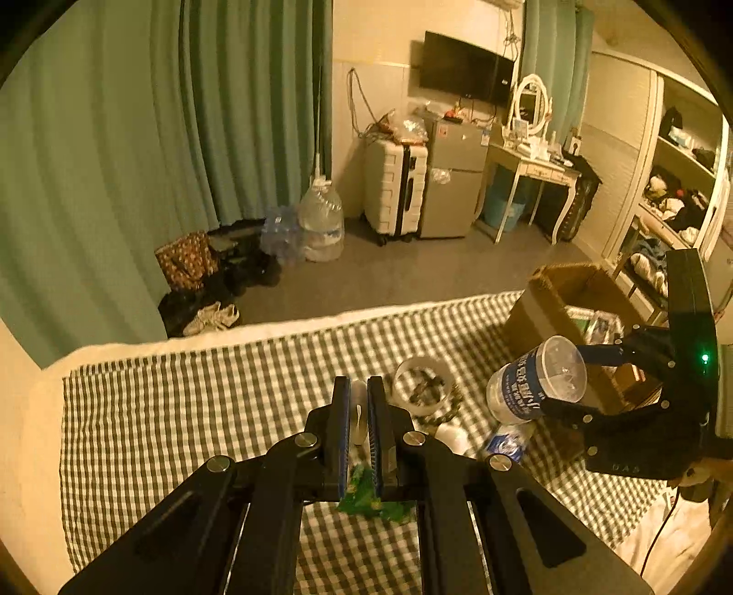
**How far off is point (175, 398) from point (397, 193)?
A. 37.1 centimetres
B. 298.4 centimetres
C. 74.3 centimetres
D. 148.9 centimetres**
D. 148.9 centimetres

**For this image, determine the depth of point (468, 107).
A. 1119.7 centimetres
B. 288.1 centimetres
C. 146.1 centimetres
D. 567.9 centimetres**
C. 146.1 centimetres

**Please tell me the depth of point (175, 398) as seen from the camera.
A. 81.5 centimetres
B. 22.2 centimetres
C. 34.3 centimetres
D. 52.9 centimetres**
C. 34.3 centimetres

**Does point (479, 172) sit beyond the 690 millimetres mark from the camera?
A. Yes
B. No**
A. Yes

